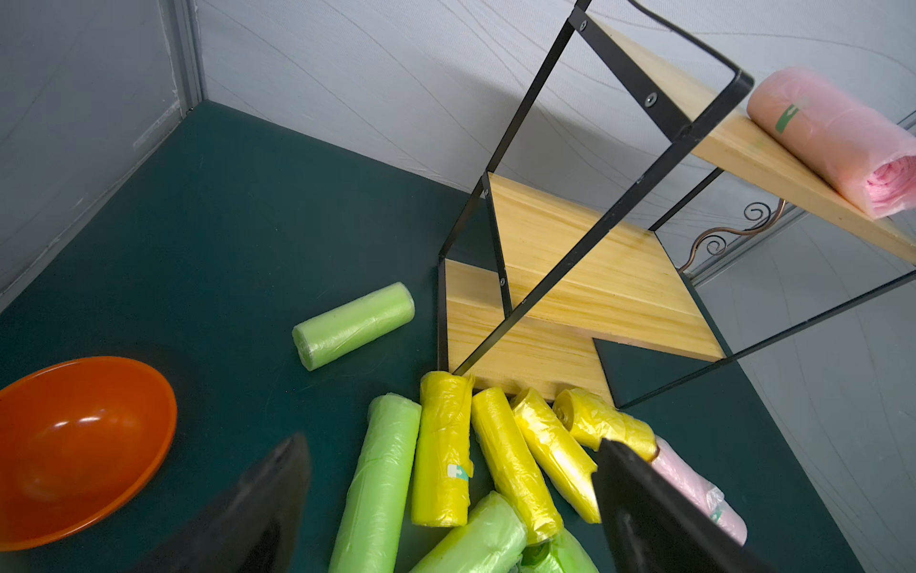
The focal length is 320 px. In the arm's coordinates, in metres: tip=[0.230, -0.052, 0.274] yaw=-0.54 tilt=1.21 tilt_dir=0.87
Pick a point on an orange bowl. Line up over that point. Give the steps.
Orange bowl: at (74, 446)
Spot straight below the gripper: (341, 531)
Offset right in the picture ≈ -0.203 m
Offset up in the picture ≈ 0.044 m
Picture right, in the arm's axes = (cos(yaw), sin(yaw)) = (cos(-0.54), sin(-0.54)) = (0.858, -0.514)
Picture up, in the arm's axes = (-sin(yaw), cos(yaw)) = (0.514, 0.858)
Move = offset right · picture right + offset up · picture up = -0.203 · (0.858, -0.514) + 0.044 · (0.514, 0.858) = (-0.152, 0.142) m
New position = tip + move = (0.230, -0.052) + (-0.152, 0.142) = (0.078, 0.090) m
Distance to move = √((-0.152)² + 0.142²) = 0.208 m
Lined up before the move (within 0.02 m)? 0.208 ≥ 0.02, so no
